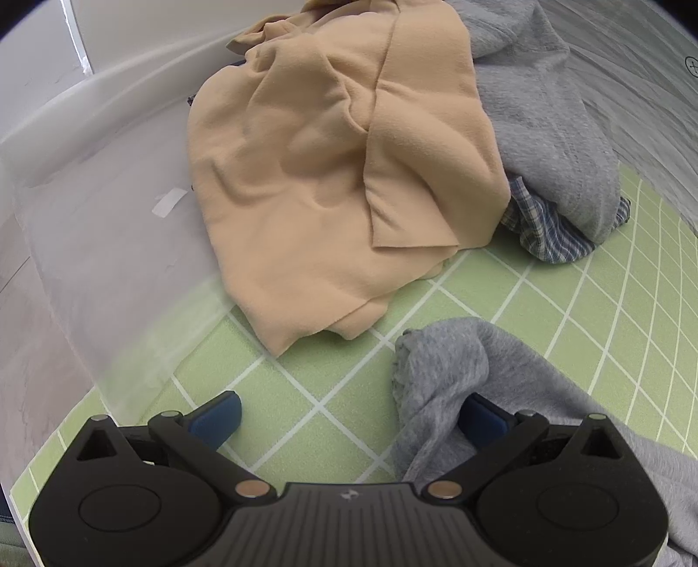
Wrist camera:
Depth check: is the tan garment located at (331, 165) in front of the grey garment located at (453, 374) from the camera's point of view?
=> No
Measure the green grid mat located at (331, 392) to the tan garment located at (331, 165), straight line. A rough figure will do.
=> About 11cm
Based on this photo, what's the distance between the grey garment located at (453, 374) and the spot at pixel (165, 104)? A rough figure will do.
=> About 43cm
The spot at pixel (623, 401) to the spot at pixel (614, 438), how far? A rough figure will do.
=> About 12cm
